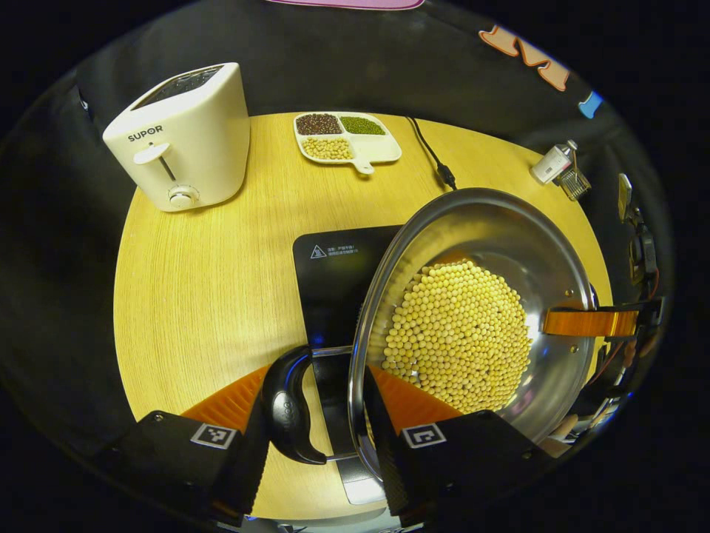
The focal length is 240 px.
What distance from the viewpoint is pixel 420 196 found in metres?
0.313

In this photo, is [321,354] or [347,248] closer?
[321,354]

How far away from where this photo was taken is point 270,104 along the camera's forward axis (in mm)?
298

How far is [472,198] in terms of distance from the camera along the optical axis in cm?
14.4

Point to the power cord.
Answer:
[441,168]

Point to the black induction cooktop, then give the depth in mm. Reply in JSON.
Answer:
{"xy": [330, 281], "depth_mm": 191}

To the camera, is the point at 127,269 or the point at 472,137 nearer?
the point at 127,269

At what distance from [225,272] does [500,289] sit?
0.280m

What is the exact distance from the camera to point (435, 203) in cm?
13.7

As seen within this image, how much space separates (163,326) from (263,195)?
0.210 metres

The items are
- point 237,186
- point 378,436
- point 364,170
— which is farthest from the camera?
point 364,170

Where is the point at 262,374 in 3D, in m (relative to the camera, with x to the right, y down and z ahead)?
(-0.050, 0.069, 0.113)

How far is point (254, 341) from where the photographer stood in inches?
7.87

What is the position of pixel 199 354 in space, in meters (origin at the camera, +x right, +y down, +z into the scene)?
(-0.150, 0.100, 0.181)

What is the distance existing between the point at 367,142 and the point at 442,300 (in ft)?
0.935

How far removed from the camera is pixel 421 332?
175 millimetres

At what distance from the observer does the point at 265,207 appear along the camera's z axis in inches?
9.98

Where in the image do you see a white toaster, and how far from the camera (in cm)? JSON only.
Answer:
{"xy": [183, 141], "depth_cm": 12.7}

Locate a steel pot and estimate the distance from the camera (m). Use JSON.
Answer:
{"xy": [497, 244], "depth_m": 0.195}

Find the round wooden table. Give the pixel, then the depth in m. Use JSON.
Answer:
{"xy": [201, 281], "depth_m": 0.207}

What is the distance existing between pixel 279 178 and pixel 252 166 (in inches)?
1.83

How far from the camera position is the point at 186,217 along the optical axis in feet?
0.743
